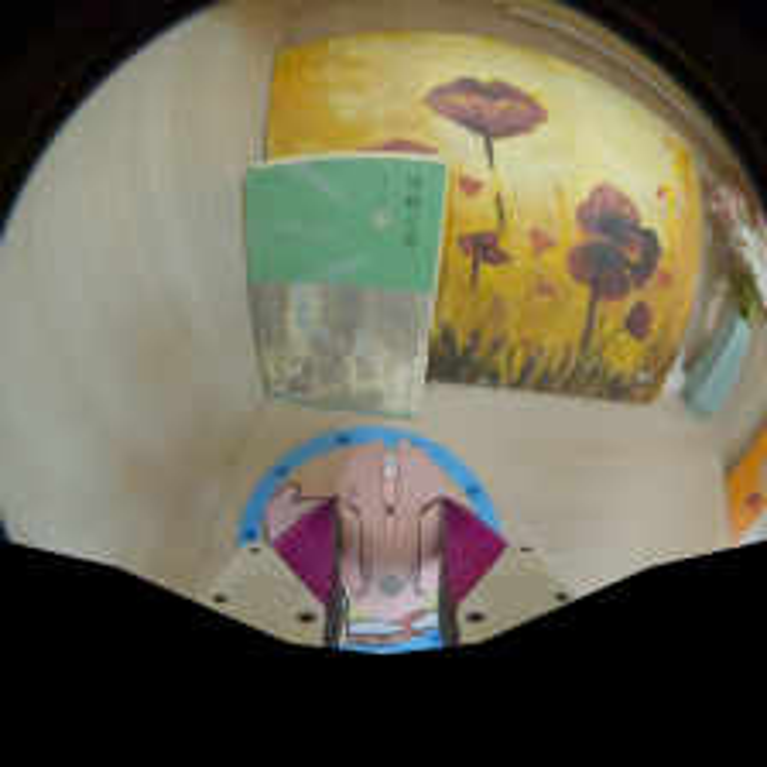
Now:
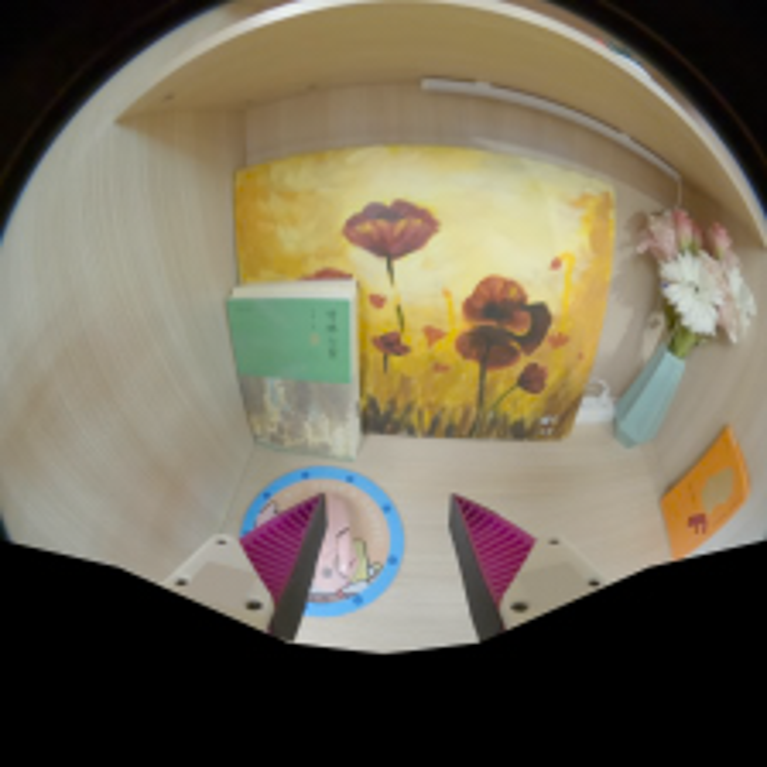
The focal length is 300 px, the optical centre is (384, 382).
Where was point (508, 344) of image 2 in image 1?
[621, 270]
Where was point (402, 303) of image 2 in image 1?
[503, 193]
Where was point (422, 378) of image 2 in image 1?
[521, 301]
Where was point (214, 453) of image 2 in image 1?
[201, 401]
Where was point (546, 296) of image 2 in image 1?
[655, 224]
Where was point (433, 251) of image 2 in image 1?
[541, 140]
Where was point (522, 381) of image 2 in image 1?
[629, 322]
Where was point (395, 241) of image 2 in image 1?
[495, 120]
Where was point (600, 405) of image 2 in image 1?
[675, 371]
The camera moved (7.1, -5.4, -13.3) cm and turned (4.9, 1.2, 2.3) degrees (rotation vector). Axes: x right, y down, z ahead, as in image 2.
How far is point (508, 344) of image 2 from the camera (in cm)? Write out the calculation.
In image 1: (621, 270)
Lens distortion: too large to triangulate
Depth by eye ~ 35.7 cm
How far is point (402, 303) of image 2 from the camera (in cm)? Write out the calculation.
In image 1: (503, 193)
Lens distortion: too large to triangulate
Depth by eye ~ 35.4 cm
